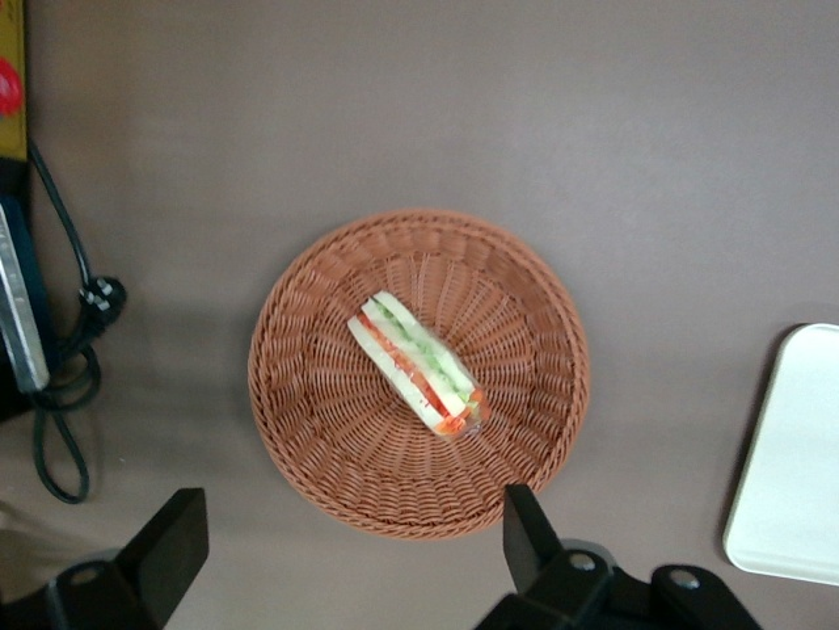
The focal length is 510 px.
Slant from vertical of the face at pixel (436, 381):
44 deg
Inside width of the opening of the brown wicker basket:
27.4 centimetres
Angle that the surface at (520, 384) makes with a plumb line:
80 deg
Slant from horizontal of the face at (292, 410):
61 deg
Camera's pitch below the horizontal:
81 deg
